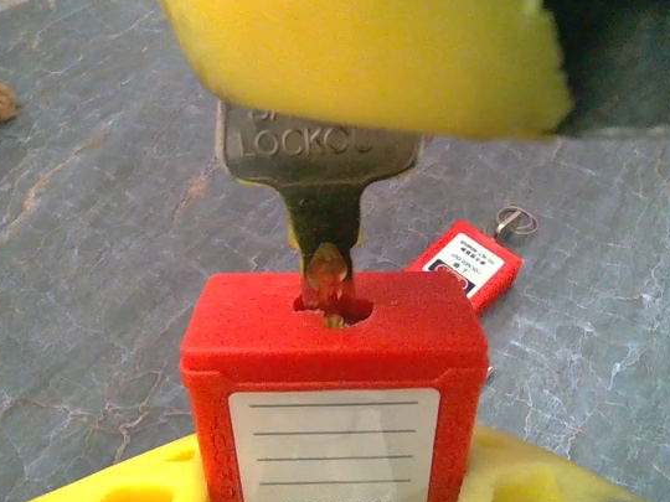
The red tag located at x=469, y=262 sits 235 mm from the camera.
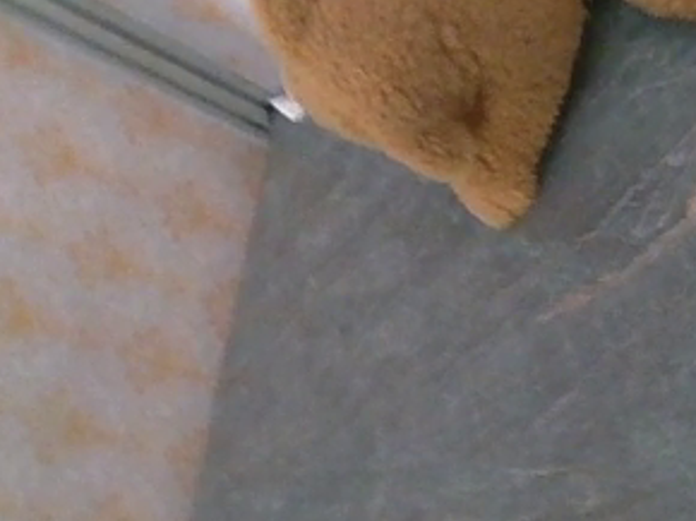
The point at x=68, y=193 sits 804 mm from the camera.
